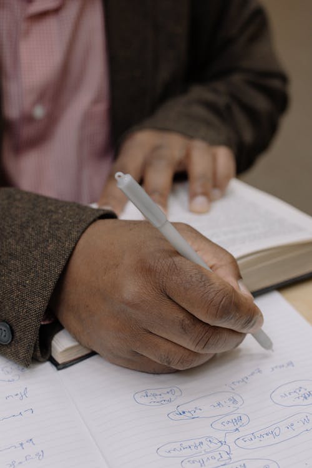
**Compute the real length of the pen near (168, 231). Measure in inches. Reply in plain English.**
A ruler laid along the pen near (168, 231) would read about 5.1in.

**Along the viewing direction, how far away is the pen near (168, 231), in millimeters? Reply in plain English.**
In this image, the depth of the pen near (168, 231) is roughly 454mm.

